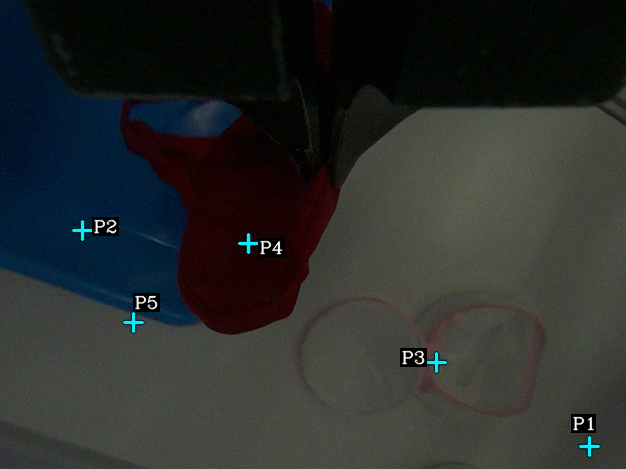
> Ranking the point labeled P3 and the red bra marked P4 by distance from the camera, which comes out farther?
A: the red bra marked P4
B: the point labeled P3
B
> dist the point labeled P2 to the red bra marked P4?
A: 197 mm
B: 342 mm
B
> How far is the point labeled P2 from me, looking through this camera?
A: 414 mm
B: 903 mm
A
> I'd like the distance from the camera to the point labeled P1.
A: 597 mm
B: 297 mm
A
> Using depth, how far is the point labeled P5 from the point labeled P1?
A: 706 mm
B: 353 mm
A
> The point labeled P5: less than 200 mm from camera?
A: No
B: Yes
A
